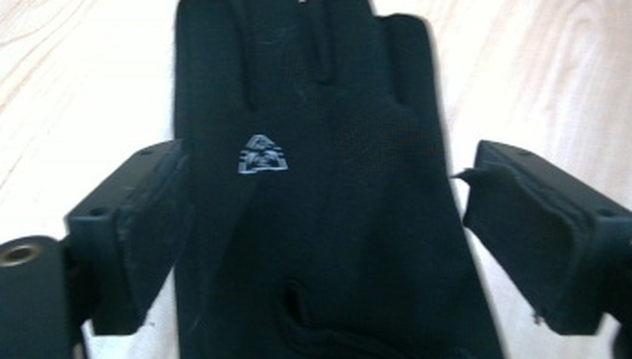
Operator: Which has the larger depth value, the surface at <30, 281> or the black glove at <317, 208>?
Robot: the black glove at <317, 208>
